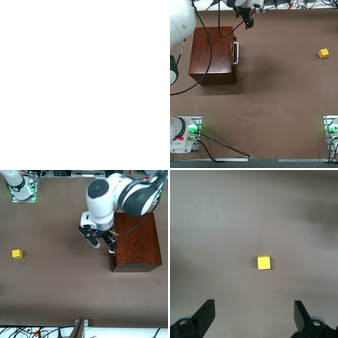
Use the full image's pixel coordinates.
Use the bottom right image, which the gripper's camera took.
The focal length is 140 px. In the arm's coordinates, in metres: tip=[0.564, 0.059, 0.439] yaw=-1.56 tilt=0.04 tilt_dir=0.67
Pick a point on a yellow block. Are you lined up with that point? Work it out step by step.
Yellow block: at (263, 262)
Going straight down, the gripper lands at: (263, 260)
Offset right in the picture ≈ 0.002 m
Offset up in the picture ≈ -0.009 m
Picture right, in the arm's axes = (cos(yaw), sin(yaw)) = (cos(-1.56), sin(-1.56)) = (0.011, -1.000)
Picture up, in the arm's axes = (-sin(yaw), cos(yaw)) = (1.000, 0.011)
Move = offset right × picture right + offset up × picture up = 0.002 × (0.011, -1.000) + (-0.009) × (1.000, 0.011) = (-0.009, -0.002) m
New position = tip + move = (0.564, 0.059) + (-0.009, -0.002) = (0.555, 0.057) m
Distance to move = √((-0.009)² + (-0.002)²) = 0.009 m
Lined up (within 0.02 m)? 0.009 < 0.02, so yes
